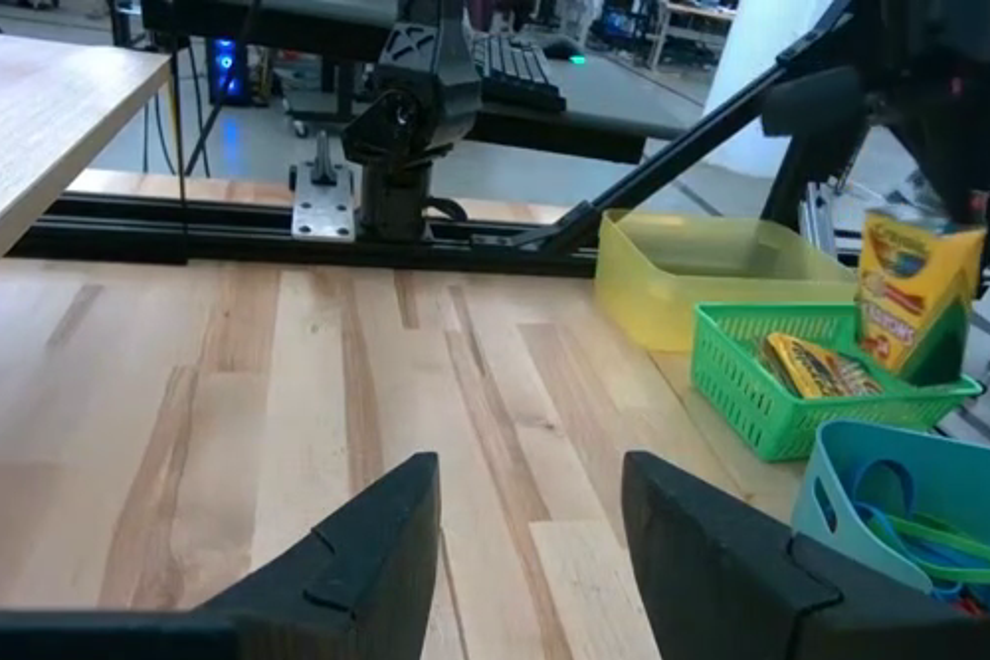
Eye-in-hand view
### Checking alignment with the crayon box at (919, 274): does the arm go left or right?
right

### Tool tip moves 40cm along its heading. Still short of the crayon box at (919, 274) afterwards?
no

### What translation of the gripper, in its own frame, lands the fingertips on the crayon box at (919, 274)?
25.6cm right, 2.6cm down and 28.5cm forward

